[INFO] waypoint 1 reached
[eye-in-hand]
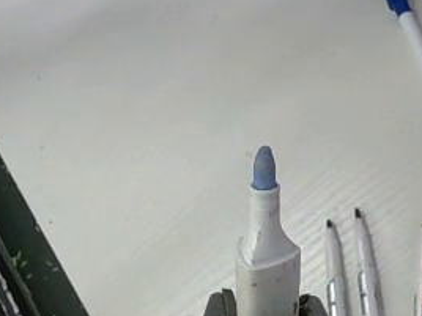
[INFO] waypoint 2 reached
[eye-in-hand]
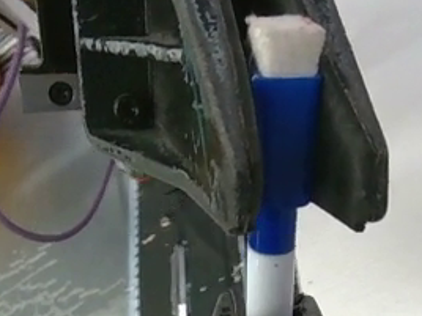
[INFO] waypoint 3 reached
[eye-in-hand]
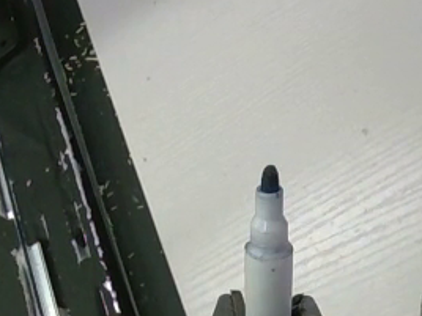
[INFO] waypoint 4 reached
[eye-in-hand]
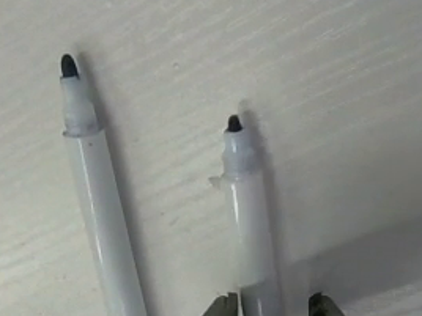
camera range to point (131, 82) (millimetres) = 136
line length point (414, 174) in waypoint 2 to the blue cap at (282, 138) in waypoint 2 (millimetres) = 342
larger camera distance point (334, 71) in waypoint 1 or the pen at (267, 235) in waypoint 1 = point (334, 71) in waypoint 1
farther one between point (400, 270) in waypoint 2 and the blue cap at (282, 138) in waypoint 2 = point (400, 270) in waypoint 2
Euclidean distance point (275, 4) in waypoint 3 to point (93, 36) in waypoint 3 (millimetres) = 149
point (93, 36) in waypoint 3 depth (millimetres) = 488
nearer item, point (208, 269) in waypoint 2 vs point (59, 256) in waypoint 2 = point (208, 269) in waypoint 2
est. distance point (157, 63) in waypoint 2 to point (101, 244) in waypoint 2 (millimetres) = 491
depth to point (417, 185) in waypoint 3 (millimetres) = 334
